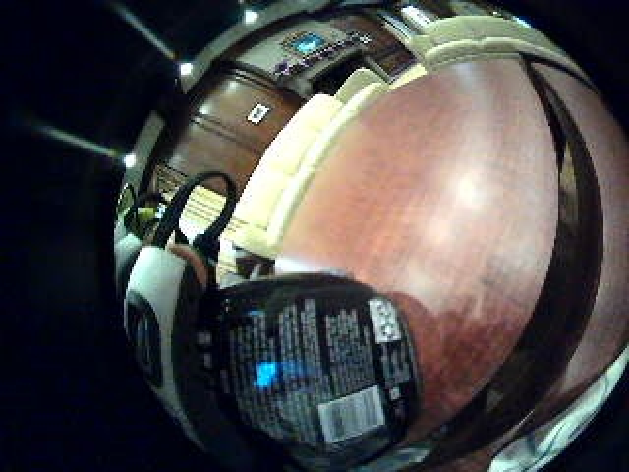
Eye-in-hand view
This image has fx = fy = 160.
Q1. What's the camera depth reading for the surface at (431, 158)? A rough figure will do.
A1. 0.14m

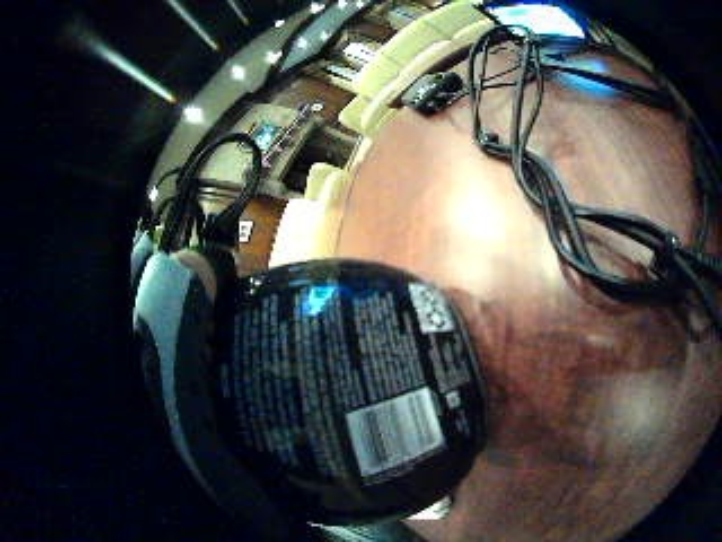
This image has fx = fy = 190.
Q2. What's the camera depth reading for the surface at (524, 154)? A rough figure will do.
A2. 0.07m

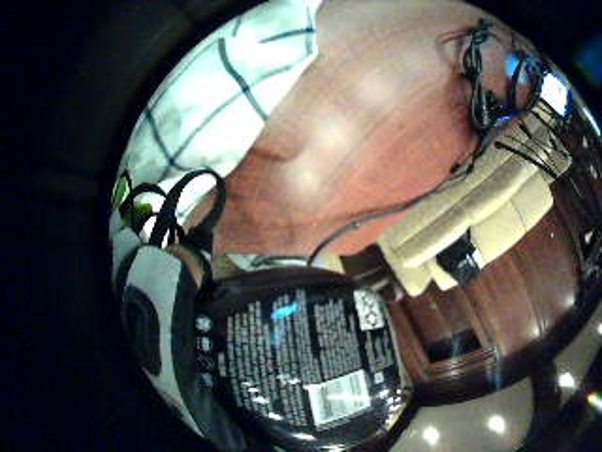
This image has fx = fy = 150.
Q3. What's the camera depth reading for the surface at (422, 191)? A rough figure will do.
A3. 0.24m

